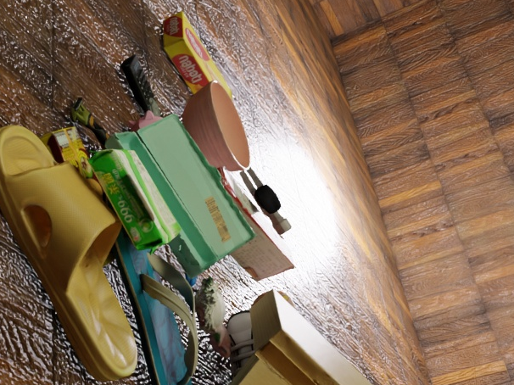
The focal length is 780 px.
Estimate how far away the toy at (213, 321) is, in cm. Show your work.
Edges: (208, 276), (220, 354)
Actual size ~ 10.4 cm
Size in pixels = sqrt((220 - 208)**2 + (354 - 276)**2) = 79 px
Distance from the camera = focal length * actual size / size in pixels = 780 * 10.4 / 79 = 102.7 cm
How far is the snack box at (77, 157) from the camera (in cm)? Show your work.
Edges: (49, 132), (113, 259)
Actual size ~ 15.0 cm
Size in pixels = sqrt((113 - 49)**2 + (259 - 132)**2) = 142 px
Distance from the camera = focal length * actual size / size in pixels = 780 * 15.0 / 142 = 82.4 cm
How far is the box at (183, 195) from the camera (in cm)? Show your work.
Edges: (142, 127), (223, 258)
Actual size ~ 18.1 cm
Size in pixels = sqrt((223 - 142)**2 + (258 - 127)**2) = 154 px
Distance from the camera = focal length * actual size / size in pixels = 780 * 18.1 / 154 = 91.7 cm
